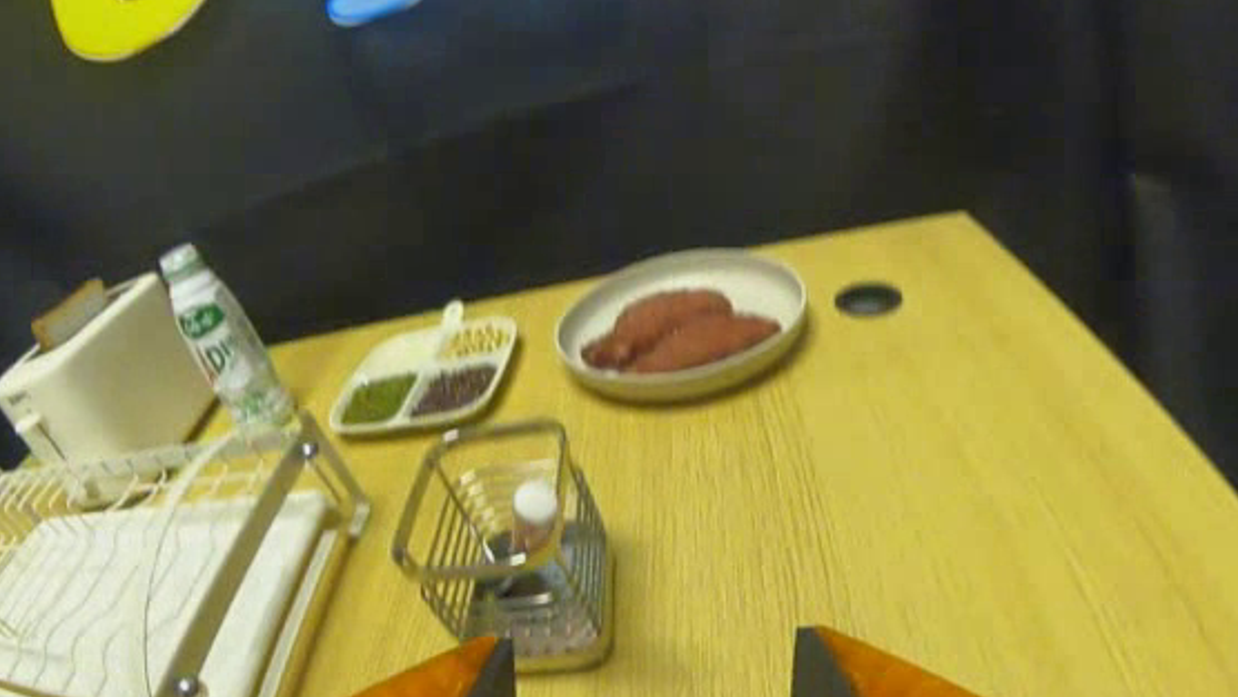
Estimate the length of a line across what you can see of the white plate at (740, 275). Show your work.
Actual span ≈ 20.0 cm
Opposite edges: (562, 355), (804, 295)
Span in the image = √((804 − 562)² + (355 − 295)²) = 249 px
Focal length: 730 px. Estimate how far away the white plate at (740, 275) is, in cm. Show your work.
Distance = focal length × actual span / span in the image = 730 × 20.0 / 249 = 58.6 cm
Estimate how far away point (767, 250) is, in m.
0.716
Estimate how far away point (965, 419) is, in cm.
42.1
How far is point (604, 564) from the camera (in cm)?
35.1
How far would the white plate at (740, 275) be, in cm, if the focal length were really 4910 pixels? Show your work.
Distance = focal length × actual span / span in the image = 4910 × 20.0 / 249 = 394.4 cm
